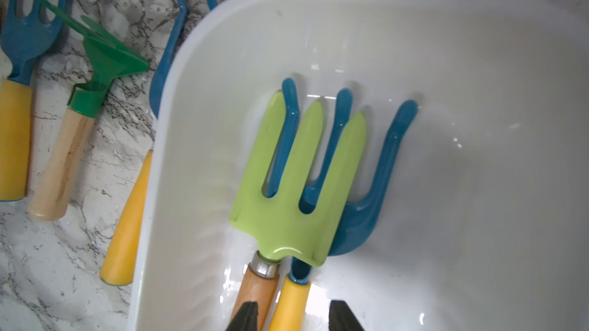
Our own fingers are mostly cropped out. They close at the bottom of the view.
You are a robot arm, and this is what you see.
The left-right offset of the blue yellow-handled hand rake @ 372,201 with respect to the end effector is 5cm right.
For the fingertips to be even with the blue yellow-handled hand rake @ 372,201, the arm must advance 5cm.
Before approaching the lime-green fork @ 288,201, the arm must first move 0cm left and 2cm up.
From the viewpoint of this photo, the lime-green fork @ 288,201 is 13cm away.
